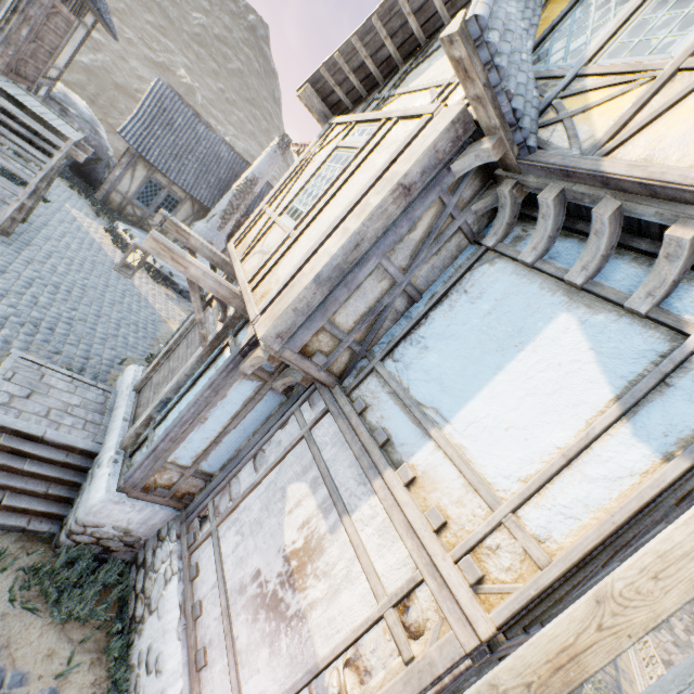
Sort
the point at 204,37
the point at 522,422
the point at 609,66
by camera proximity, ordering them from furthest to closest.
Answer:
the point at 204,37, the point at 609,66, the point at 522,422

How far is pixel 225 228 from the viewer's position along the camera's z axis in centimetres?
1698

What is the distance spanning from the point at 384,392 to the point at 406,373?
1.03 feet

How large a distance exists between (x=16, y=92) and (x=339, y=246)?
33.7 ft

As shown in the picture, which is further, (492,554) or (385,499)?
(385,499)

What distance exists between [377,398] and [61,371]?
5.47 meters

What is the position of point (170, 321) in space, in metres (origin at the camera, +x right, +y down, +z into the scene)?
(-6.02, -0.87, 11.85)

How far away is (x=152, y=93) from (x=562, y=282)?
1938 cm

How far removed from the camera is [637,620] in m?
1.80

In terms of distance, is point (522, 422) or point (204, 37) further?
point (204, 37)

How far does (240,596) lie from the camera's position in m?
3.73

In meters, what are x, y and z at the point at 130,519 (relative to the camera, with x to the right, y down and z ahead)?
(-2.89, 2.31, 4.64)

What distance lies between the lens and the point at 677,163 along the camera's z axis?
2342 mm

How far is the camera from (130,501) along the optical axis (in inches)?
182

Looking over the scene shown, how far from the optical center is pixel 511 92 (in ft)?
9.12

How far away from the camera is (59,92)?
608 inches

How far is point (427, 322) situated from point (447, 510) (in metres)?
1.90

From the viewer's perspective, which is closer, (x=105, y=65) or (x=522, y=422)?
(x=522, y=422)

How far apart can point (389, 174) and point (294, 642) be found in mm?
4543

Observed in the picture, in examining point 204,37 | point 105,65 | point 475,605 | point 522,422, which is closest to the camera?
point 475,605

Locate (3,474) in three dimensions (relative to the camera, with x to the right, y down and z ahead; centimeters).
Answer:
(-434, 161, 439)

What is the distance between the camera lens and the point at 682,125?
2438 mm

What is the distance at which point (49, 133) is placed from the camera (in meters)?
8.04
